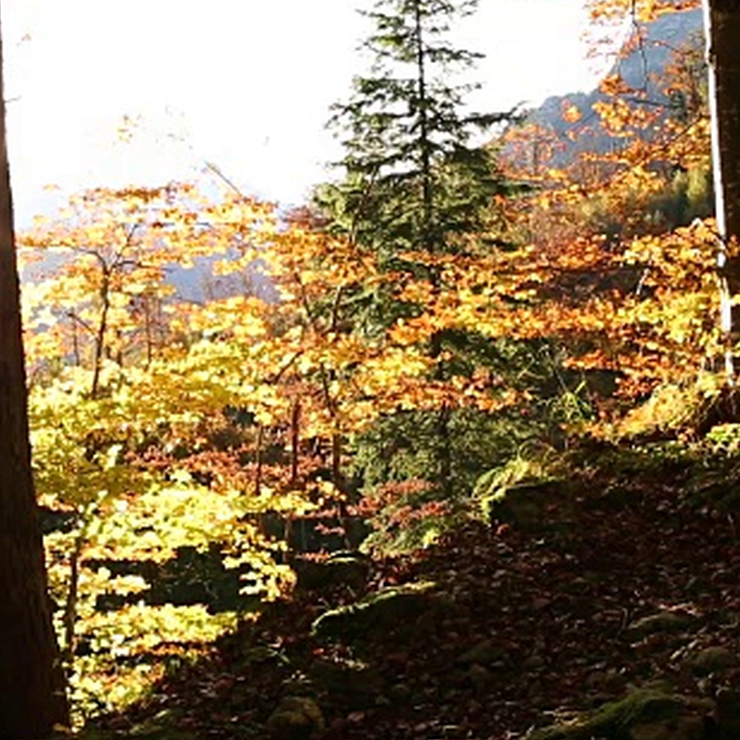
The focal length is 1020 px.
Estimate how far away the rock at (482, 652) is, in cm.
461.7
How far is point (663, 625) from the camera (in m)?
4.402
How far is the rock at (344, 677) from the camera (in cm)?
468.9
